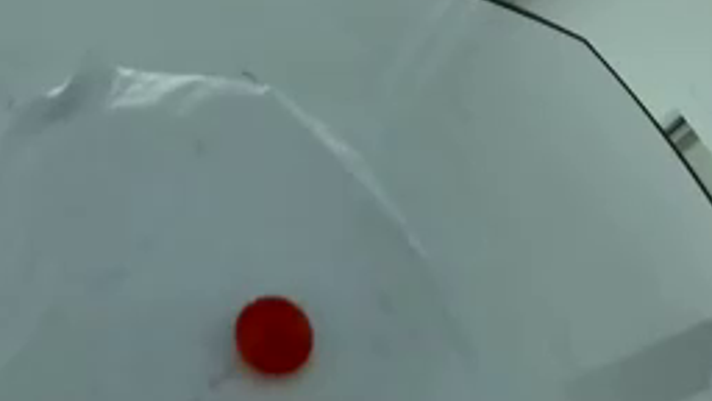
- width of the magnet @ column 273, row 338: 2.9 cm
- line length the magnet @ column 273, row 338 to the sheet @ column 146, row 260: 5.6 cm
